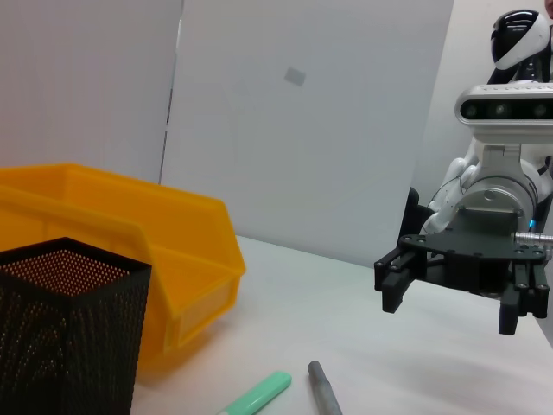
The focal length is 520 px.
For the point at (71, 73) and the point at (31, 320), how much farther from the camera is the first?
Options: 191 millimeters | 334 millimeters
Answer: 334 millimeters
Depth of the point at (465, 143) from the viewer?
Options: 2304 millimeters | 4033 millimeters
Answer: 2304 millimeters
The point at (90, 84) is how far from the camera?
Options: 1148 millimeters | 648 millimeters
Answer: 648 millimeters
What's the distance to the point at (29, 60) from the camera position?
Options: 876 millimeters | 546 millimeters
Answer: 546 millimeters
